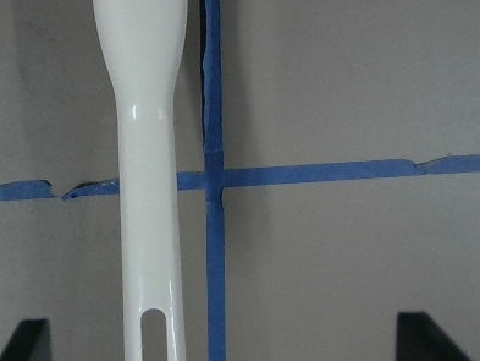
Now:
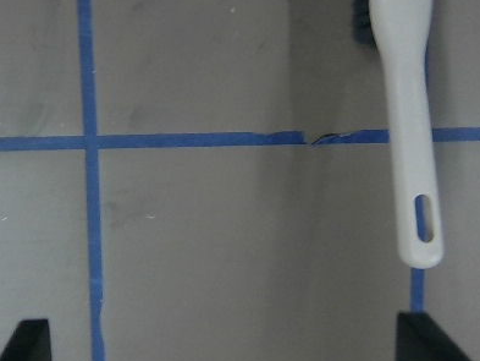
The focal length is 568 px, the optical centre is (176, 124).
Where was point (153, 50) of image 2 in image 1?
out of view
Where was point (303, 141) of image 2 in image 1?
[50, 194]
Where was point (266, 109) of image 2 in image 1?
out of view
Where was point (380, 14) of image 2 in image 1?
[103, 24]
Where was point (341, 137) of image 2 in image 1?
[103, 186]
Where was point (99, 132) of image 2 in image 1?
out of view
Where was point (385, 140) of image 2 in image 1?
hidden
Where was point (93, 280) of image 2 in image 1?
out of view
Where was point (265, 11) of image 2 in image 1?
out of view
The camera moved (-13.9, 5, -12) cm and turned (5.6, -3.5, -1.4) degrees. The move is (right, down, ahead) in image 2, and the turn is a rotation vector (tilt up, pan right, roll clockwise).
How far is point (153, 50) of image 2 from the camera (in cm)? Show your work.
Same point in image 1: out of view, so can't triangulate
Estimated depth ≈ 39.9 cm
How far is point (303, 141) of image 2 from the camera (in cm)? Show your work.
Same point in image 1: (50, 194)
Lens distortion: small
With the camera's turn undone = (50, 194) rotated by (-5.6, 3.5, 1.4) degrees = (82, 247)
Disparity in x = 82 - 303 = -221 px
Pixels from centre = 82 - 176 = -94 px
Depth = (focal length × move right - pixels from centre × move ahead) / disparity = (568 × (-13.9) - (-94) × (-12)) / (-221) = (-7895.2 - 1128) / (-221) = -9023.2 / (-221) = 40.8 cm
